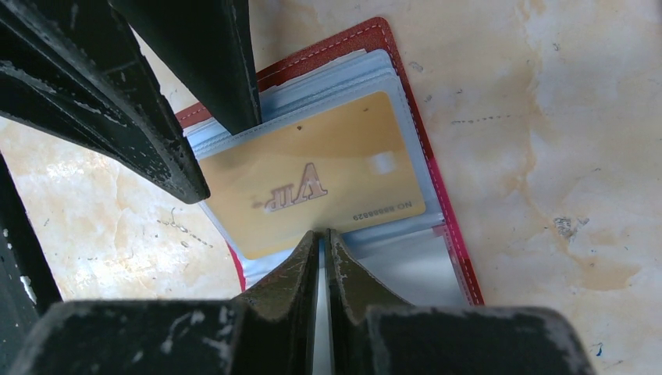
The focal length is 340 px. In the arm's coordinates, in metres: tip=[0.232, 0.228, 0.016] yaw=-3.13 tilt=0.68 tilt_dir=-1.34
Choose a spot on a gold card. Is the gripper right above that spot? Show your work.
Gold card: at (322, 175)
Spot straight below the gripper: (324, 232)
Offset right in the picture ~ 0.002 m
Offset up in the picture ~ 0.029 m
Picture right, in the arm's axes = (cos(yaw), sin(yaw)) = (cos(-3.13), sin(-3.13)) = (-1.000, -0.012)
Picture up, in the arm's axes = (-sin(yaw), cos(yaw)) = (0.012, -1.000)
Move = offset right * picture right + offset up * picture up = 0.002 * (-1.000, -0.012) + 0.029 * (0.012, -1.000) = (-0.002, -0.029) m
New position = tip + move = (0.232, 0.228) + (-0.002, -0.029) = (0.230, 0.199) m
Length of the move = sqrt((-0.002)**2 + (-0.029)**2) = 0.029 m
Lined up (within 0.02 m)? 0.029 >= 0.02, so no
